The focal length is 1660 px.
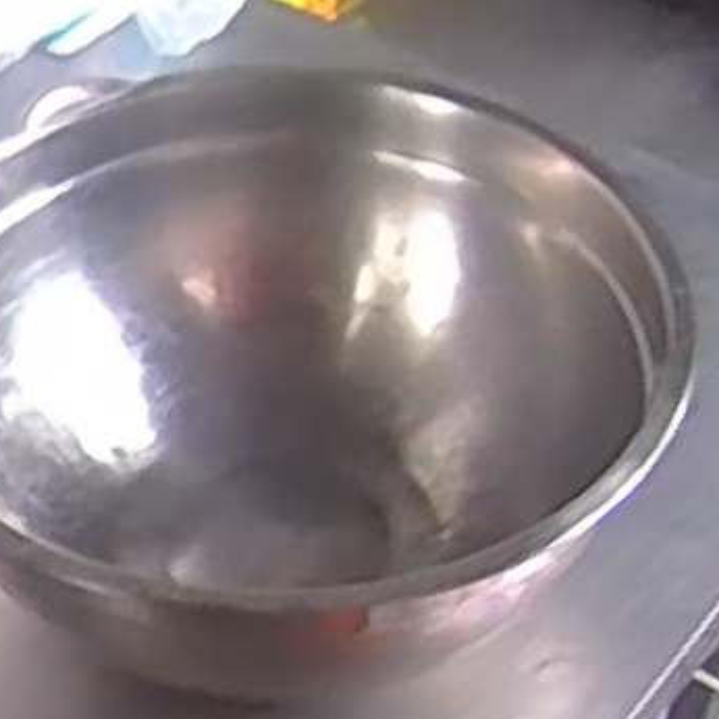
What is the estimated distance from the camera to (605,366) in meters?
0.683

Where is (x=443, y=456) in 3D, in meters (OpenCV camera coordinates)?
(0.036, 0.042, 0.710)

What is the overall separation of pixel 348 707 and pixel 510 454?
0.464ft

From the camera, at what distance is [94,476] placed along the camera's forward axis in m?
0.687

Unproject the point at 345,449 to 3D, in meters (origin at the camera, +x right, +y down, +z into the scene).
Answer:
(-0.006, 0.039, 0.716)

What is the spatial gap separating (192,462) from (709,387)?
0.785 feet

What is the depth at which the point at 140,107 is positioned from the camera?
2.229 ft

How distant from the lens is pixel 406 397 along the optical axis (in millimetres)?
716

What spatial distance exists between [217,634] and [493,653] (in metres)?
0.138

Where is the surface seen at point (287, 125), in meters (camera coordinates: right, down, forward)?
(-0.030, -0.096, 0.697)

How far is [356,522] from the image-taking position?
0.699m

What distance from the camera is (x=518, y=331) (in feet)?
2.242

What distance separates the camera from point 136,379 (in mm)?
689

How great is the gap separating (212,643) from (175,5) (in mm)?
451

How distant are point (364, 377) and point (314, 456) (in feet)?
0.143

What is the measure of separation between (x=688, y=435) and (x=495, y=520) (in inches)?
4.03

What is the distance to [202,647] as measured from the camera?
1.819 feet

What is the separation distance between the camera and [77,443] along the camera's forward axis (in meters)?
0.684
